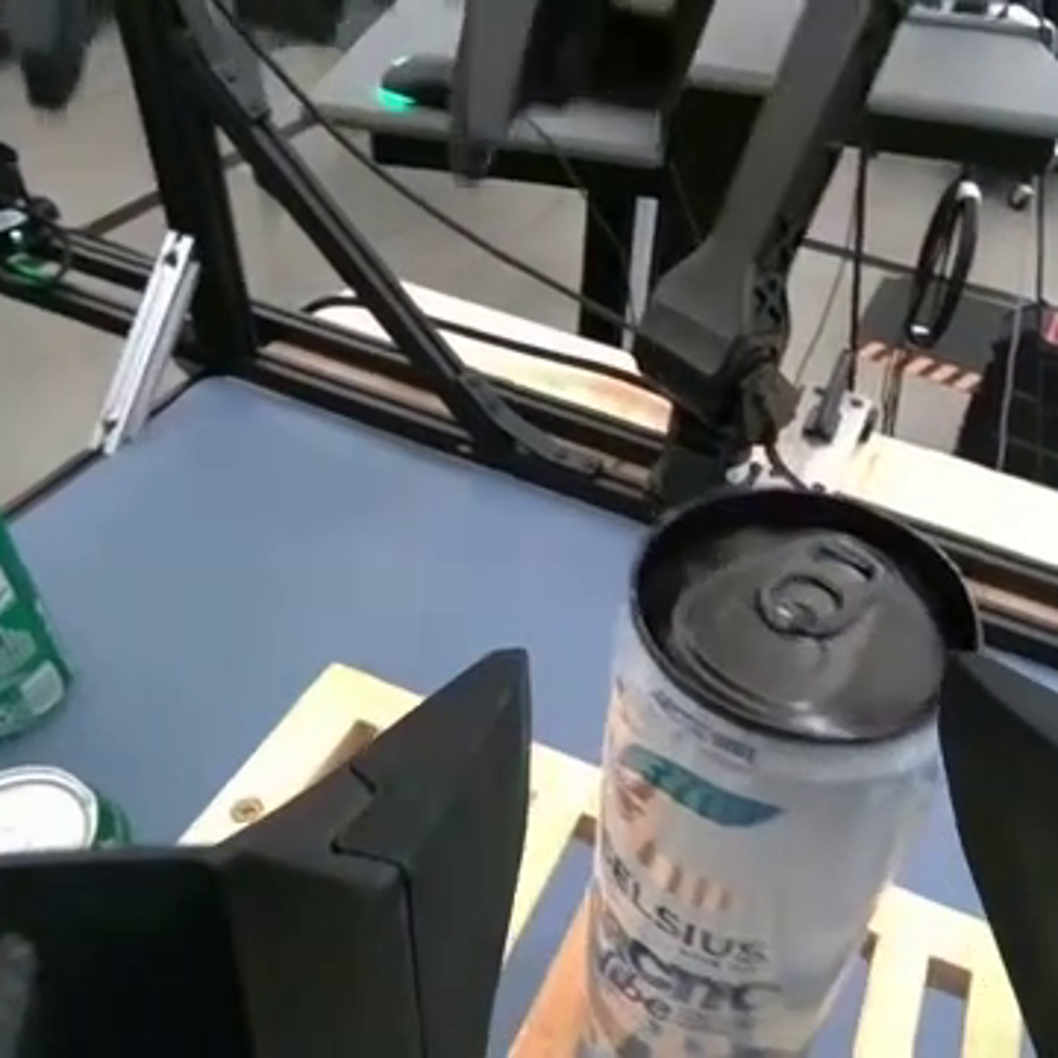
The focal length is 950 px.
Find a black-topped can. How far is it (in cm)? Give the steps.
Pixel: (803, 612)
Edge pixels: (604, 758), (930, 807)
Size in pixels = √((930 − 604)² + (807 − 758)²) = 330 px
True size ≈ 5.1 cm
Distance from the camera = focal length × true size ÷ size in pixels = 950 × 5.1 ÷ 330 = 14.7 cm
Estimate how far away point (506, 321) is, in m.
0.77
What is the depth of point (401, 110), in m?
0.90
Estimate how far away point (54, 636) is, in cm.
46.1
